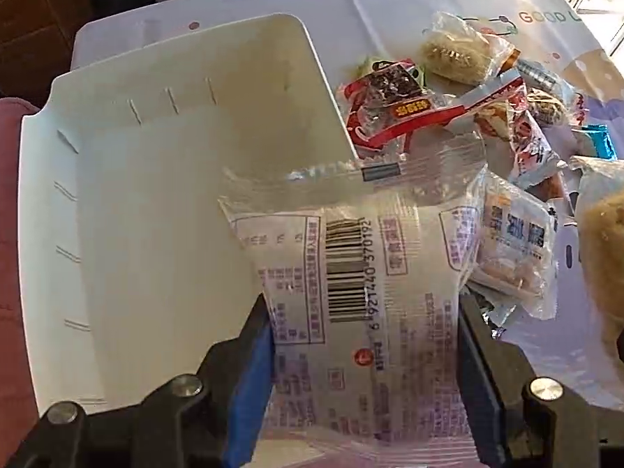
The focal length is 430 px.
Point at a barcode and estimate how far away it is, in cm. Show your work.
Pixel: (345, 250)
Opposite edges: (342, 220), (348, 321)
Span in pixels = sqrt((348 - 342)^2 + (321 - 220)^2) = 101 px
Real span: about 2.6 cm
Distance from the camera = focal length * real span / span in pixels = 430 * 2.6 / 101 = 11.1 cm
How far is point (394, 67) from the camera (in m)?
0.383
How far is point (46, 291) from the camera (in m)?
0.240
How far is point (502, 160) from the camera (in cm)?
34.4
